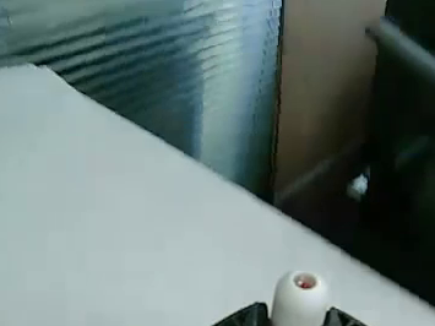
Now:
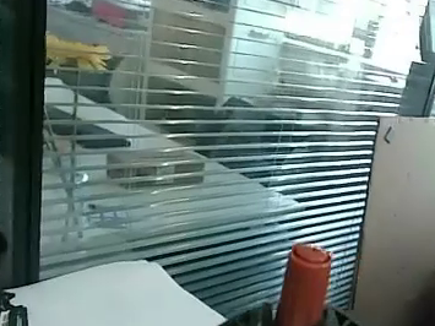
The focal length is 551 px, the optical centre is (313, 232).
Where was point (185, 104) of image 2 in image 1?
out of view
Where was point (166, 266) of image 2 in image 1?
[59, 71]
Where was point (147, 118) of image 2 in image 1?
out of view
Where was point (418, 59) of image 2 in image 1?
out of view
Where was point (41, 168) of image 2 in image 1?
out of view
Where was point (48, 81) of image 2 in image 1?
out of view
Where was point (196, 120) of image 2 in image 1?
out of view
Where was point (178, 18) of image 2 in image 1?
out of view
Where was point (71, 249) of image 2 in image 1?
out of view
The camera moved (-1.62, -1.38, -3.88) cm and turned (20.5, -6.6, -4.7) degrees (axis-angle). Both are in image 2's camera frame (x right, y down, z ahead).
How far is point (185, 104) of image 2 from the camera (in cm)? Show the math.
Same point in image 1: out of view, so can't triangulate
Depth ≈ 85.6 cm
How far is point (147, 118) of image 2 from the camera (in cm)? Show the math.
Same point in image 1: out of view, so can't triangulate
Depth ≈ 81.7 cm
